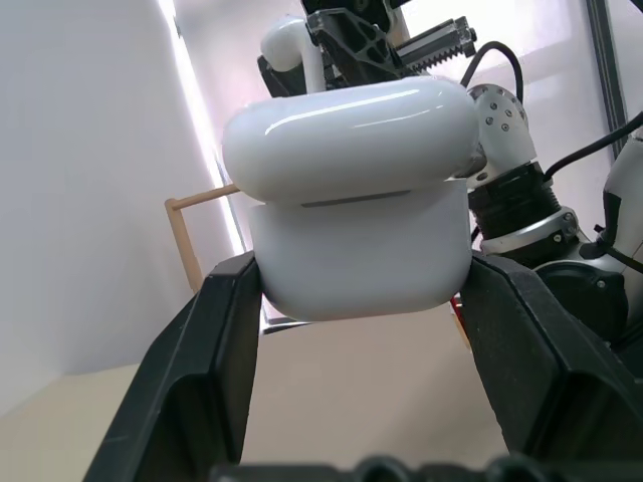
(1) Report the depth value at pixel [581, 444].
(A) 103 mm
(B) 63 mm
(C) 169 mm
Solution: B
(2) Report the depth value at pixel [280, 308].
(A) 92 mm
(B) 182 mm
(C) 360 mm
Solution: A
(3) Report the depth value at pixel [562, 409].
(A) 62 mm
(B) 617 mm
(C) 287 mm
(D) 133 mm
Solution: A
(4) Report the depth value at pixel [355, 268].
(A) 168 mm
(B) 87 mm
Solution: B
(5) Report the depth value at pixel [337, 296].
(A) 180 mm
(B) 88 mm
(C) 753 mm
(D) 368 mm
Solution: B
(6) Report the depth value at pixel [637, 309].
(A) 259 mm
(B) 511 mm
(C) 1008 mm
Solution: A
